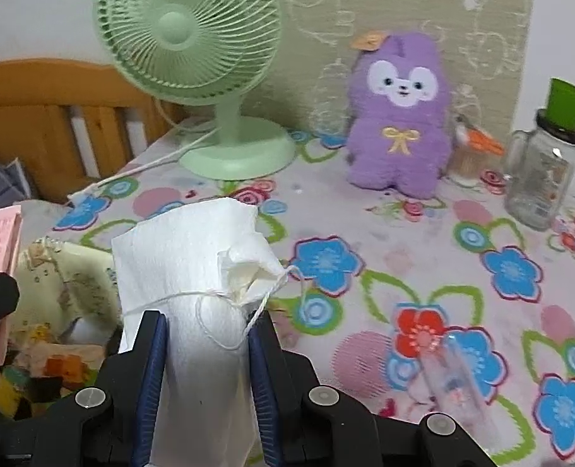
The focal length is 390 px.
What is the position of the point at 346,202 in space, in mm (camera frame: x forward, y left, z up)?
(471, -72, 37)

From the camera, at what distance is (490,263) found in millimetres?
396

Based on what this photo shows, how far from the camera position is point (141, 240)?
0.122 m

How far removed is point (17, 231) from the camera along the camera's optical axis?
0.157 m

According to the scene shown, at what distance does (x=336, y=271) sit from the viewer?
381 millimetres

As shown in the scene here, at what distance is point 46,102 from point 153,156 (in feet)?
1.310

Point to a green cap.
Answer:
[567,104]

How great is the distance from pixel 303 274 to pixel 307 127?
1.083 ft

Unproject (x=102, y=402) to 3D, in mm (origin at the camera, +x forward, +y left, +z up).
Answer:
(70, 37, -36)

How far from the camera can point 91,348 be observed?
22.6cm

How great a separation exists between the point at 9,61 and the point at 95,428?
3.138ft

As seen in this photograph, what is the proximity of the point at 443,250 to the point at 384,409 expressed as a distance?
0.206 metres

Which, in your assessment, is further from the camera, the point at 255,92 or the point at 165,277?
the point at 255,92

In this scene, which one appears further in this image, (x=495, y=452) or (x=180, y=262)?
(x=495, y=452)

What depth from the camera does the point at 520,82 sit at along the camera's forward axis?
1.544 feet

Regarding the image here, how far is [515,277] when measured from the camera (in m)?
0.379

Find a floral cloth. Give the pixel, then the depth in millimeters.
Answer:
[461, 298], 357 millimeters

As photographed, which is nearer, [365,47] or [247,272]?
[247,272]

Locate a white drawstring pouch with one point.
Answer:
(192,272)

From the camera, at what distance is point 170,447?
0.381 feet
